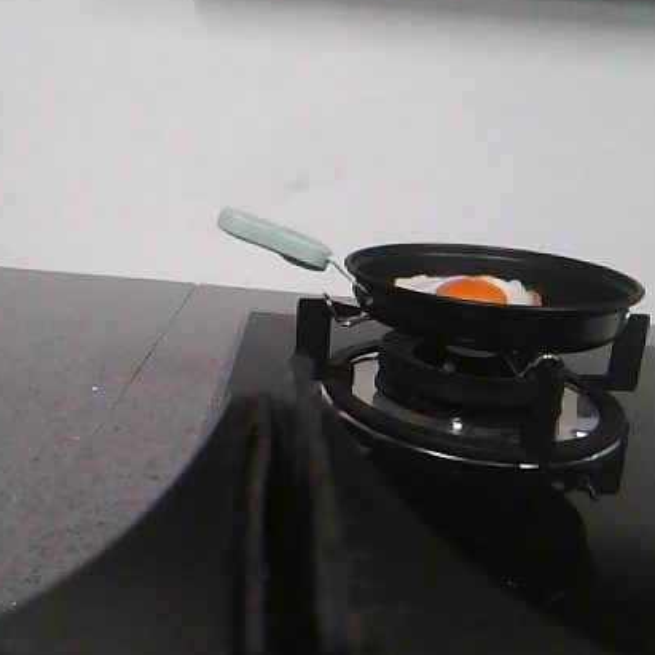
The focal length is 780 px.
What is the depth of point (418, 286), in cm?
47.6
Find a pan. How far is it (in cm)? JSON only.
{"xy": [550, 327], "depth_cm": 37.3}
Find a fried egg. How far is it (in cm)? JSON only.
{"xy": [462, 284], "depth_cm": 45.1}
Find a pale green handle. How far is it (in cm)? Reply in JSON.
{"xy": [292, 244], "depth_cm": 41.1}
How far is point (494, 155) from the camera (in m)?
0.715
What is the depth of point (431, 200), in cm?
72.7
